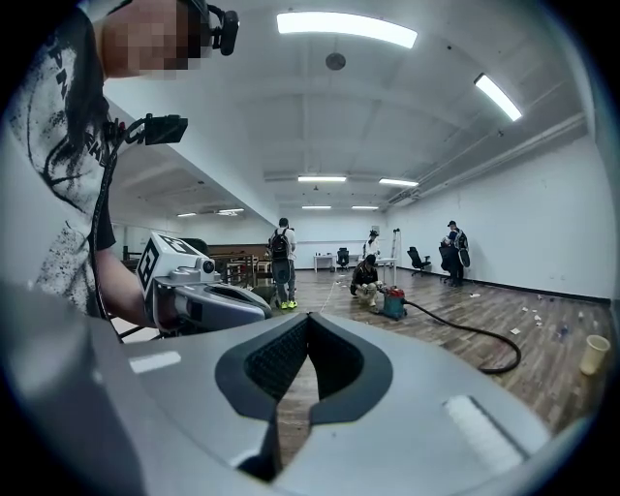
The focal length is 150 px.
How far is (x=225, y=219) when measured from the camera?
5.648m

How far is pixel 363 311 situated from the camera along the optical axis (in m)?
2.219

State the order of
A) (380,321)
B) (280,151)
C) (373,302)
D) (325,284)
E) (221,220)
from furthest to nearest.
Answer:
(221,220), (325,284), (280,151), (373,302), (380,321)

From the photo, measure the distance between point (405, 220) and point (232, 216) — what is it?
7013mm

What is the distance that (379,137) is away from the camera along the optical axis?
108.79 inches

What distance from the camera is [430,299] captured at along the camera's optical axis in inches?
88.12

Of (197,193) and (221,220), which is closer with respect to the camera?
(197,193)

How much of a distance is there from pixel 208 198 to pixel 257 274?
395.5 cm

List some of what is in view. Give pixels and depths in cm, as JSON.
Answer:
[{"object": "vacuum cleaner", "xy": [393, 302], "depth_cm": 187.6}]

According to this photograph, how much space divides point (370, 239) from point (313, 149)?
271.2cm

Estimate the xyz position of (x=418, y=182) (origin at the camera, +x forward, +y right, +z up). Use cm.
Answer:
(344.0, 309.1, 173.3)

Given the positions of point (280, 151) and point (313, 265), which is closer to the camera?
point (280, 151)

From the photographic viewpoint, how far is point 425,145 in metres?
2.700

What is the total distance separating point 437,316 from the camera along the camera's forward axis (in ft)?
5.342

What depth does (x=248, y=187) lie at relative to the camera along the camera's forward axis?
3125 millimetres

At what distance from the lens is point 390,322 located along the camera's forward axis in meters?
1.774

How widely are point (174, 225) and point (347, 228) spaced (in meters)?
7.923

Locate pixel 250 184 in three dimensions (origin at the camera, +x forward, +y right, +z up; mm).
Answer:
(3227, -1420, 1408)
